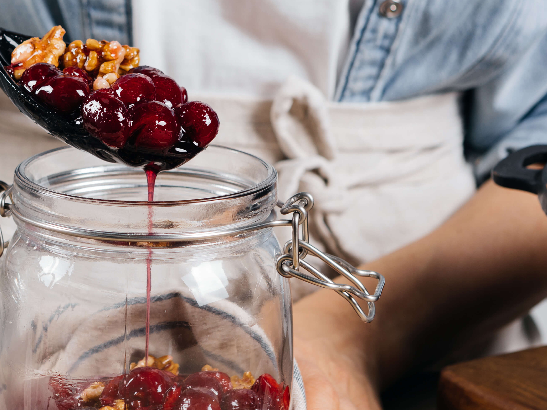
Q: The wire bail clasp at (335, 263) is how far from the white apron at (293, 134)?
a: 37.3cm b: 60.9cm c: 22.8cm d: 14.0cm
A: c
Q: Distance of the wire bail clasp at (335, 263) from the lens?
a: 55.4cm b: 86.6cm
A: a
